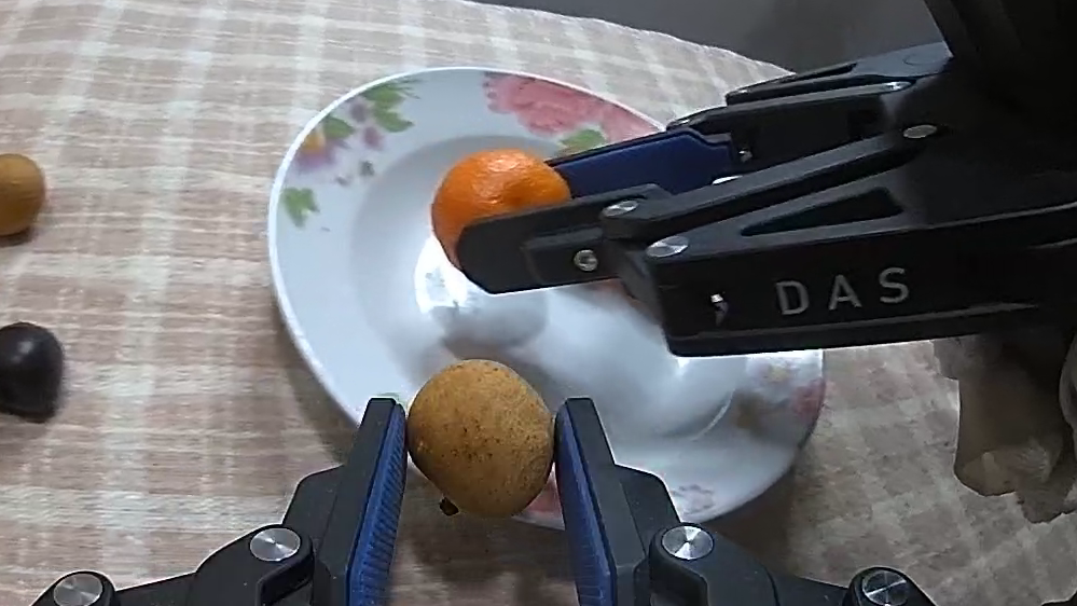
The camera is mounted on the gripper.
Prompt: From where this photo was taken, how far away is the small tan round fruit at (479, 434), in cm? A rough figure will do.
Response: 11cm

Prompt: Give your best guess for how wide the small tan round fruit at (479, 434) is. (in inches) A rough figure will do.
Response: 1in

